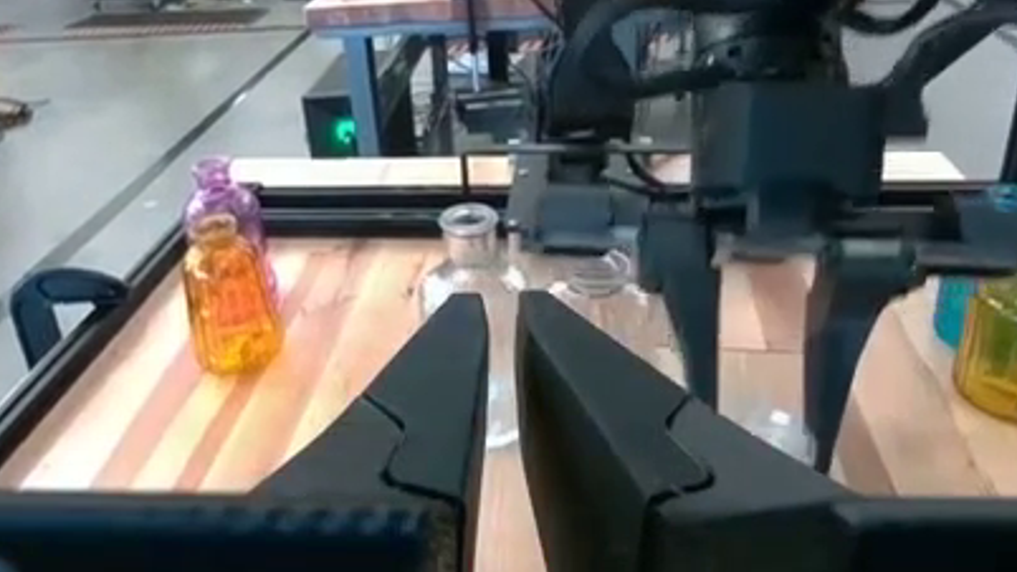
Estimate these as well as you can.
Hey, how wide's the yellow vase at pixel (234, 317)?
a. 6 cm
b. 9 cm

a

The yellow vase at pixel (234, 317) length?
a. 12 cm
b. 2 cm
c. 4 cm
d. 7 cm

a

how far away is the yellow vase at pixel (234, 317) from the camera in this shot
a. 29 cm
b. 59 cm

b

